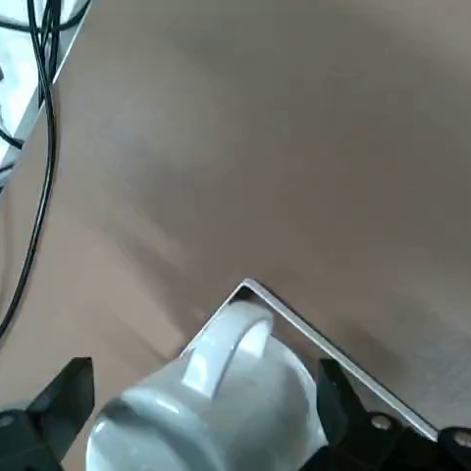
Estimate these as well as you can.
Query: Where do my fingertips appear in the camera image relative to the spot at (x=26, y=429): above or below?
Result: In the camera image, the fingertips are above the spot at (x=26, y=429).
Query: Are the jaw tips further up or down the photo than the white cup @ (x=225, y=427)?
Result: The jaw tips are further up in the photo.
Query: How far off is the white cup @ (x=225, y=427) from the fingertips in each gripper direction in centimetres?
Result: 1 centimeter to the right, 2 centimeters down and 2 centimeters back.
